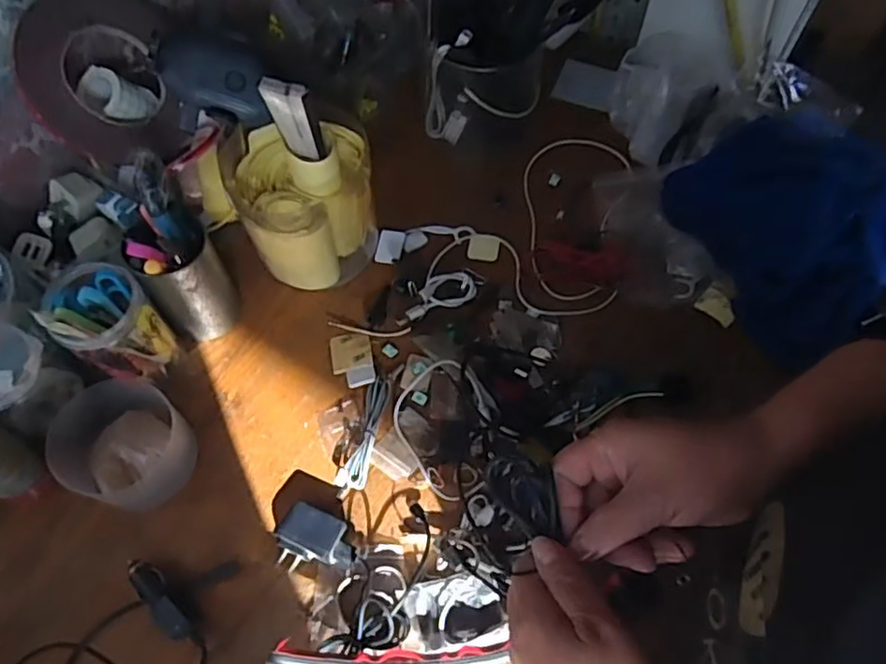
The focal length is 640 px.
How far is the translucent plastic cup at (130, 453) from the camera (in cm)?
53.4
